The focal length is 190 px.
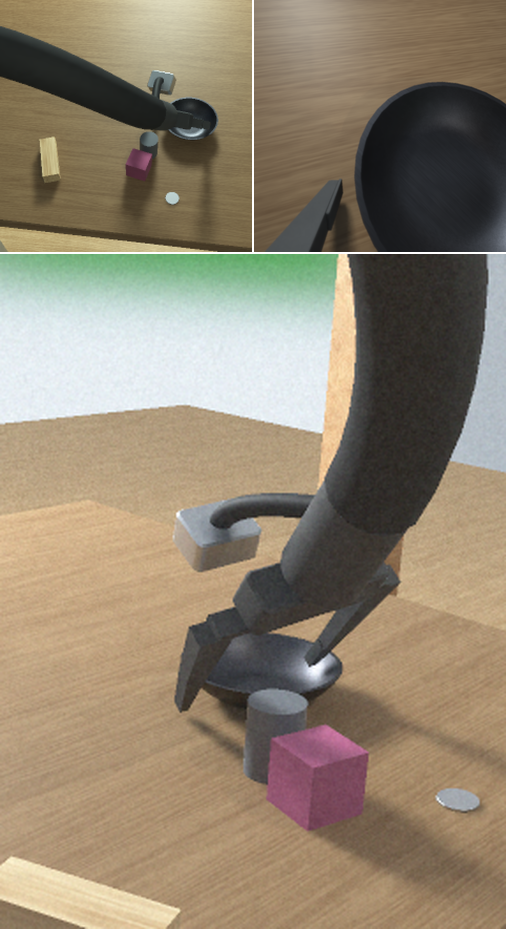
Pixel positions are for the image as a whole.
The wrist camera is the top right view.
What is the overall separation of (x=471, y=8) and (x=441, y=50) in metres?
0.08

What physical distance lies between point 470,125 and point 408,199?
64 mm

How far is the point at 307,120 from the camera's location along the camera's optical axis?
12.4cm

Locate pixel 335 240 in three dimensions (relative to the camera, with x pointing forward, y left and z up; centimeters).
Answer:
(9.8, 2.3, -5.9)

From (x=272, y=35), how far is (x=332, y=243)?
0.509 ft

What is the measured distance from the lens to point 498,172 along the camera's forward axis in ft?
0.39

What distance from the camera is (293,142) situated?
116 mm

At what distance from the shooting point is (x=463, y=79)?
6.17 inches

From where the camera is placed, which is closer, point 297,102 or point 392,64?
point 297,102

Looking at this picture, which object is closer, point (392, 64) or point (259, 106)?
point (259, 106)

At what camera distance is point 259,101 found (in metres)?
0.12

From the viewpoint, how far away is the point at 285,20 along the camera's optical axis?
159 mm

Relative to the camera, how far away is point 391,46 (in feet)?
0.53

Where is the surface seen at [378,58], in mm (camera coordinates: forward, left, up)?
(154, 1, 55)

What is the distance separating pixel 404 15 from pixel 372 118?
0.439 feet

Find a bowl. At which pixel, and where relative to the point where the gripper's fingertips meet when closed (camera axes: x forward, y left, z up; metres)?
[450,174], offset (0.013, -0.015, 0.002)

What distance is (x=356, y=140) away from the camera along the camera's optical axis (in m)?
0.12

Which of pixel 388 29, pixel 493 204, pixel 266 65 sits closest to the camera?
pixel 493 204
